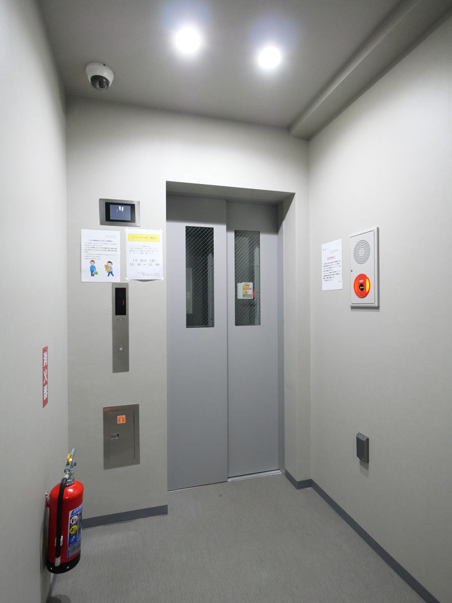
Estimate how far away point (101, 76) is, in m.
1.559
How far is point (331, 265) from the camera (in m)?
1.930
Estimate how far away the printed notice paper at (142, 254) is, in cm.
186.1
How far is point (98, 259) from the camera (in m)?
1.792
